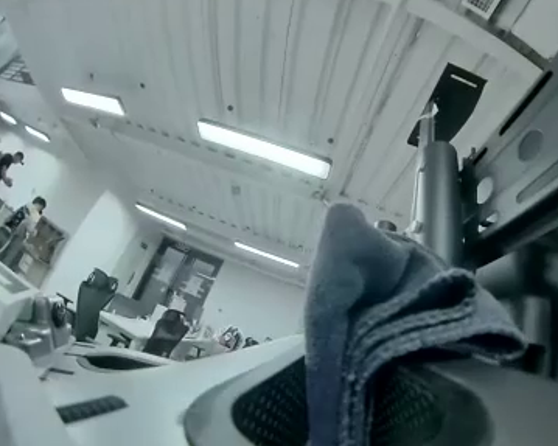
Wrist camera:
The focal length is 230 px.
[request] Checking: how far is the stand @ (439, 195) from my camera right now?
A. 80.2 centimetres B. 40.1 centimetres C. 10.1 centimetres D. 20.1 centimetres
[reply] D.
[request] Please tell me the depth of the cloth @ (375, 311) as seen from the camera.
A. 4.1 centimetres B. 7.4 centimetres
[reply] B.
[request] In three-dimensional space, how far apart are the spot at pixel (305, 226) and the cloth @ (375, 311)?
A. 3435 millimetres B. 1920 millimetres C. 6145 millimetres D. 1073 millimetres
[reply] A.
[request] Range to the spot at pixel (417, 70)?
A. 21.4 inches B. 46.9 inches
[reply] B.
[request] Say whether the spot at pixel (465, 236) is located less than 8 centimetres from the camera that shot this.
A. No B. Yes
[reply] A.
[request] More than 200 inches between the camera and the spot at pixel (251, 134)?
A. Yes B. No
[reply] B.
